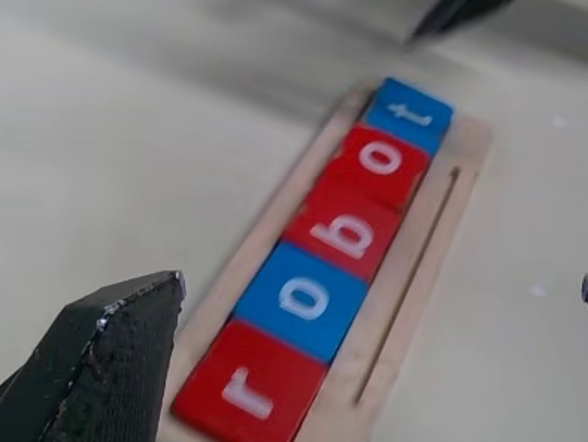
depth of point <376, 318>:
180 mm
point <432, 320>/point <117, 294> farther from lens:
point <432, 320>
camera-to-point <318, 88> distance:
245 mm
depth of point <346, 206>:
201 mm
